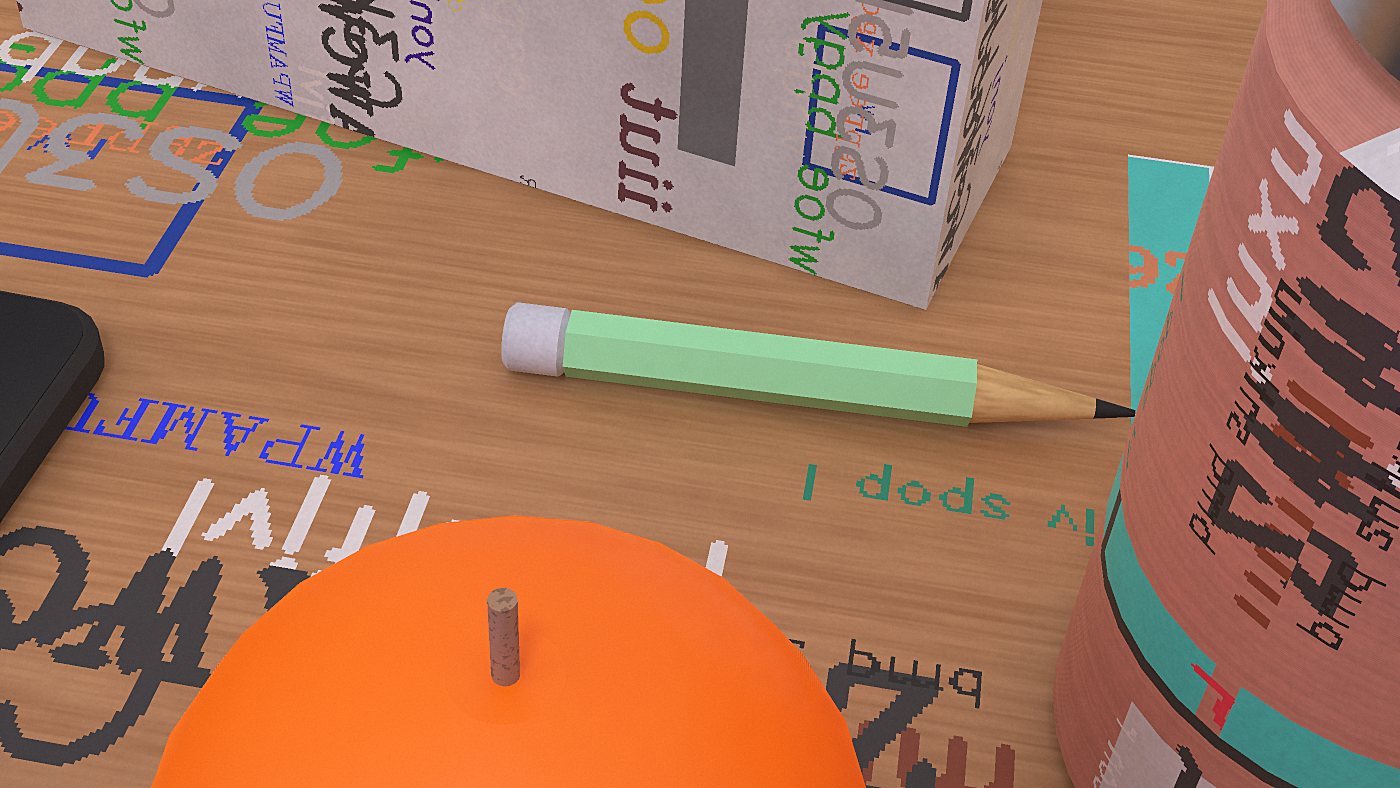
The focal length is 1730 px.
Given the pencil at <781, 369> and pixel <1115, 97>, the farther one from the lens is pixel <1115, 97>.
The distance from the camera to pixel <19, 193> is 30 centimeters.
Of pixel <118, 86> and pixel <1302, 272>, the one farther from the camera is pixel <118, 86>.
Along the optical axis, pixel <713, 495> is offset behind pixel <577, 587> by 10 centimeters.
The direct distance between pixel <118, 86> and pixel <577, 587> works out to 21 centimeters.
